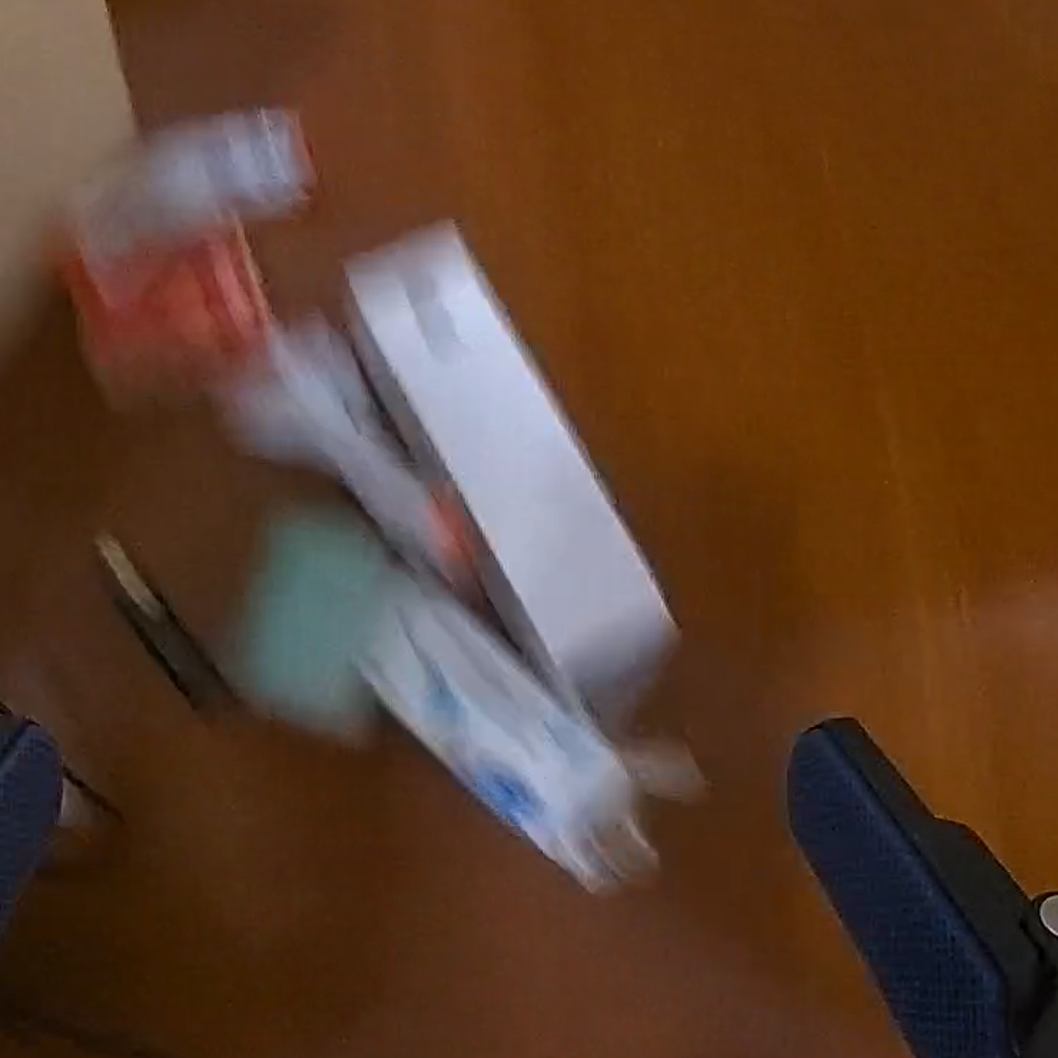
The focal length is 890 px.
Operator: Tell me the width of the white box in the real world. Roughly is fine.
Robot: 6 centimeters
Operator: how big is the white box lengthwise
Roughly is fine.
Robot: 22 centimeters
